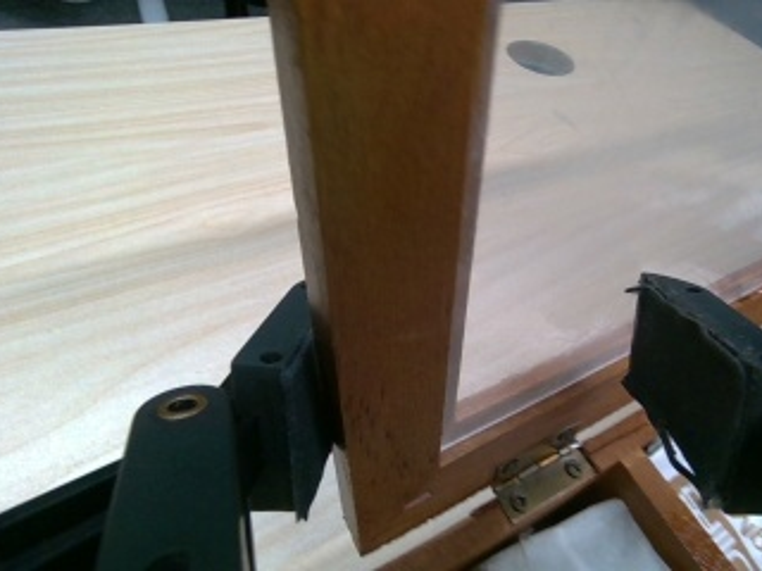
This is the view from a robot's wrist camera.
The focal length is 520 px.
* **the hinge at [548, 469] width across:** 1.2 cm
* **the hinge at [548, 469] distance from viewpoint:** 11.8 cm
